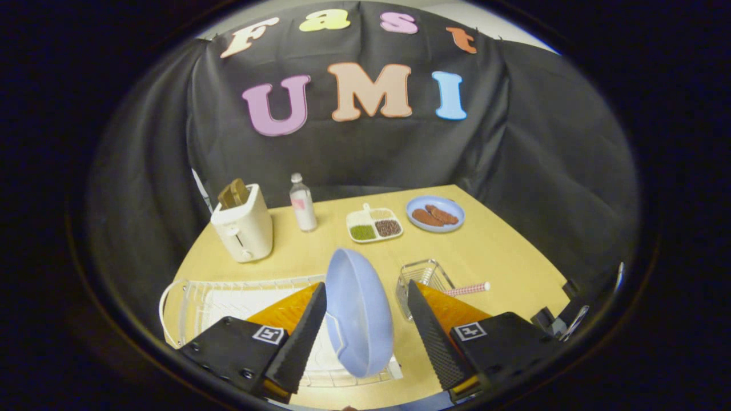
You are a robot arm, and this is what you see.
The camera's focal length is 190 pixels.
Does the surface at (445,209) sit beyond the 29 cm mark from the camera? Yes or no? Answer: yes
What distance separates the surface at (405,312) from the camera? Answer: 30 cm
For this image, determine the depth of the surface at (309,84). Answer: 57 cm
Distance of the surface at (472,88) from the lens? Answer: 67 cm
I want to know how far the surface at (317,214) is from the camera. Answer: 66 cm
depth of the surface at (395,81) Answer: 63 cm
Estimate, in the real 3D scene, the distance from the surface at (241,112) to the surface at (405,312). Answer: 99 cm
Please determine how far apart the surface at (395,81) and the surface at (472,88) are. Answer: 46 cm
